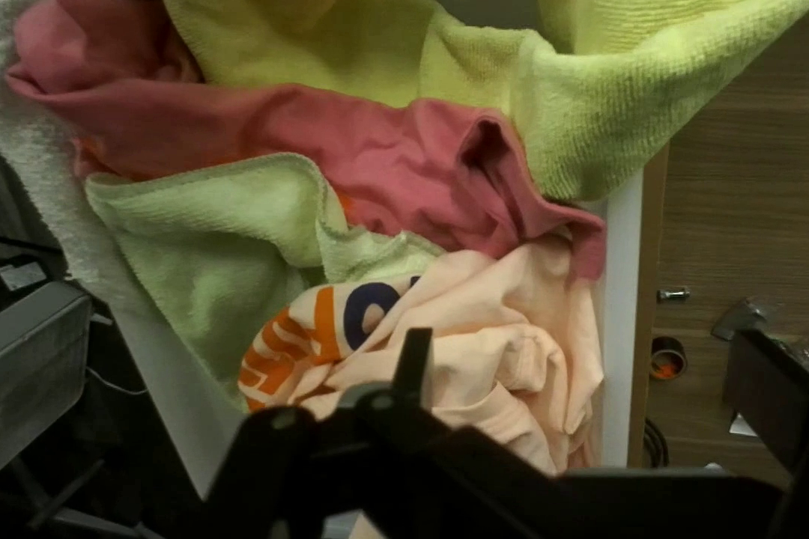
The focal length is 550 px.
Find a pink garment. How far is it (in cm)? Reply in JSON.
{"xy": [297, 127], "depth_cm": 27.1}
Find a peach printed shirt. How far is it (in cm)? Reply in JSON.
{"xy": [514, 359], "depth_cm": 24.9}
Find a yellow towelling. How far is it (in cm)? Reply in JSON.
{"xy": [618, 105], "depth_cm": 18.1}
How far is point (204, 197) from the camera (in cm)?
22.9
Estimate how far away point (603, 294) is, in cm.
24.5
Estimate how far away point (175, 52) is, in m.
0.251
